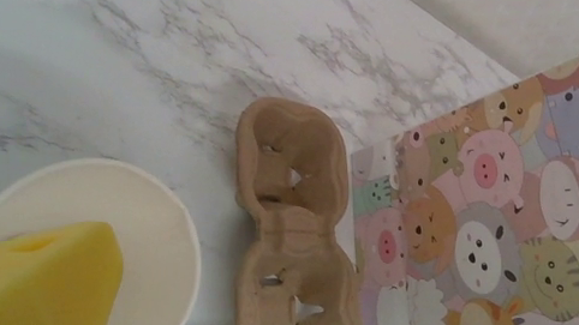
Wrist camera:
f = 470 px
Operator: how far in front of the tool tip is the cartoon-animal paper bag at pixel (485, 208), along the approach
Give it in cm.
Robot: Around 19.8 centimeters.
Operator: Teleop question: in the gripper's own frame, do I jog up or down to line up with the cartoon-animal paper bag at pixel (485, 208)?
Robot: Down.
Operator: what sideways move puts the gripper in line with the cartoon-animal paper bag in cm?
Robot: 9.5 centimeters to the right.
